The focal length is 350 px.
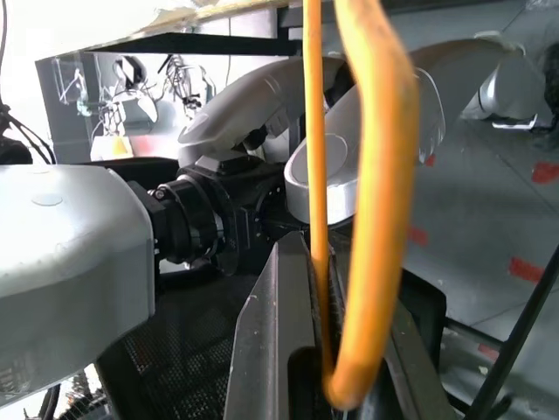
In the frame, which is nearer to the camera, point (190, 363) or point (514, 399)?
point (190, 363)

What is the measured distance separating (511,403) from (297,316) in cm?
108.9

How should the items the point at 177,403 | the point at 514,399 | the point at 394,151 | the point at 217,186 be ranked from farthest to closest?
the point at 514,399 > the point at 177,403 > the point at 217,186 > the point at 394,151

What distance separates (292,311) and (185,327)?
489 mm

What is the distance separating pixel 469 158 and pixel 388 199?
878 mm

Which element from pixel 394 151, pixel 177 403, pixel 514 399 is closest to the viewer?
pixel 394 151

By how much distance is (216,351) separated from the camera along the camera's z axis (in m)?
0.494

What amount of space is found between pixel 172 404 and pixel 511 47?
0.616 m

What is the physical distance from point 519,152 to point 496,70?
386mm

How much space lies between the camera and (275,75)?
0.489m

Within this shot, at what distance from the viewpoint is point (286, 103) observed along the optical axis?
0.492 m

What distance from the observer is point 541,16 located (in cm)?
63.4

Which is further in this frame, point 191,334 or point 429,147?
point 191,334

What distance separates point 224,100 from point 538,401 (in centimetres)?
98.2

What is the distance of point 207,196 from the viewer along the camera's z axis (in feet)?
0.846

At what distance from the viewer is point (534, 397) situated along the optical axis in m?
0.816

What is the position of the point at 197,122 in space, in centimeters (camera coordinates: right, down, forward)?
(-10.2, -11.6, 45.3)

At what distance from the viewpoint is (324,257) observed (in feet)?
0.251

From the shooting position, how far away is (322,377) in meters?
0.064

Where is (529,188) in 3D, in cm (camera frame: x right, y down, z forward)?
(54.5, -4.7, 73.0)

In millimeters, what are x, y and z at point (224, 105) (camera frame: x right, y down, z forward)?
(-66, -137, 452)

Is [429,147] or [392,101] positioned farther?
[429,147]

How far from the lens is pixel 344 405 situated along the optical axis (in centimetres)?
6.1
